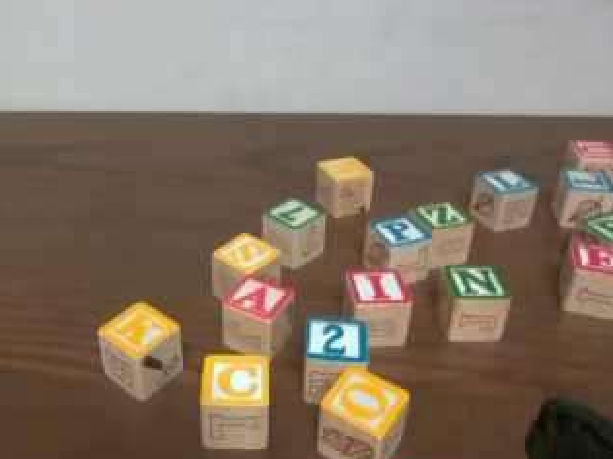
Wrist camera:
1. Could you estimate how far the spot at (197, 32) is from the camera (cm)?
57.3
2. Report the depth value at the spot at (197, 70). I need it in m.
0.593
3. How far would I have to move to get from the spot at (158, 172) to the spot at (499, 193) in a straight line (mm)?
256
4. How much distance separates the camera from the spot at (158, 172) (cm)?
50.5
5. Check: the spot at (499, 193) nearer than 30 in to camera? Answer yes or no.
Yes.
